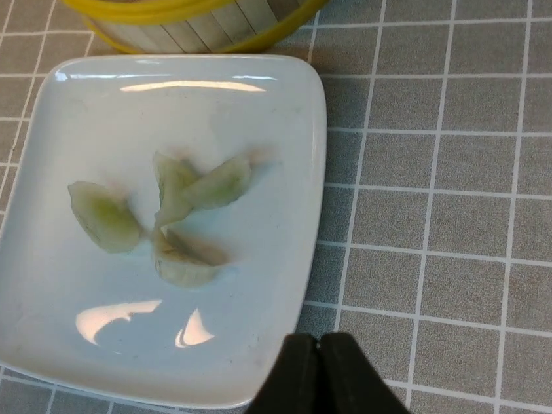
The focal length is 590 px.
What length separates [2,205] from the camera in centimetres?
47.7

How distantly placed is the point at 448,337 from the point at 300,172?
13.6 centimetres

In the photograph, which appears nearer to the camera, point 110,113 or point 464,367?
point 464,367

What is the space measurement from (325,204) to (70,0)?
224 mm

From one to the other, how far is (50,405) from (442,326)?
0.264 meters

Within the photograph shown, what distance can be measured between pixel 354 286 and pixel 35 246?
0.238 metres

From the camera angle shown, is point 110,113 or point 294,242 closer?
point 294,242

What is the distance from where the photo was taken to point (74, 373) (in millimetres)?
397

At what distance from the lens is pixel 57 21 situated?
0.511 meters

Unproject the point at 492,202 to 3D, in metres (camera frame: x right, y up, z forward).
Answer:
(0.127, 0.003, 0.345)

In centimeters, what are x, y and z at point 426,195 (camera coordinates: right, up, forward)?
(9.2, 0.7, 36.0)

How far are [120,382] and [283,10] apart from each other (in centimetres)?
26.8

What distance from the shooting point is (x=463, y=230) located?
34.6cm

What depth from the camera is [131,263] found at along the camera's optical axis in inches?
16.04

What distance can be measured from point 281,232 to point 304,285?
4.4 centimetres

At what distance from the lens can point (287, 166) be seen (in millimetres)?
389

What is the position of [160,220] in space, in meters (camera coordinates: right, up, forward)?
(-0.074, -0.009, 0.385)

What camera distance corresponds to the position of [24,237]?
1.447 ft

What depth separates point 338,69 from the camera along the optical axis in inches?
15.99

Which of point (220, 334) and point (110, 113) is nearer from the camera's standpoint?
point (220, 334)

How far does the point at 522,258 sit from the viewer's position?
13.00 inches
